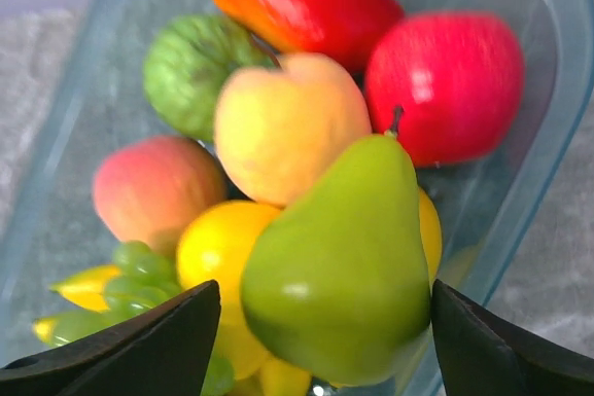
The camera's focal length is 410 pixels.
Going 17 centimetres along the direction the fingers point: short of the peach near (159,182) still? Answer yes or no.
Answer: no
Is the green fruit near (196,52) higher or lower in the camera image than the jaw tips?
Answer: higher
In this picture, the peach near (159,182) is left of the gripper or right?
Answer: left
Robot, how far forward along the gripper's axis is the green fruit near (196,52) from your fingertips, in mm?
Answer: 129 millimetres
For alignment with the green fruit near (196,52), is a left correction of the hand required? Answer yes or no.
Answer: yes
